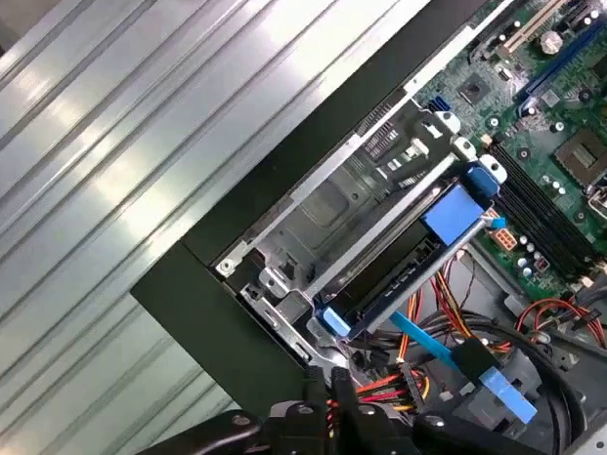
- distant one of the ribbed counter at (107, 141), the disk at (392, 268): the ribbed counter
- range to the spot at (102, 209): 36 cm
- the metal drive cage at (332, 204) distance from lens: 35 cm
- the spot at (566, 393) depth from viewpoint: 25 cm
- lens-to-spot at (37, 89) distance: 35 cm
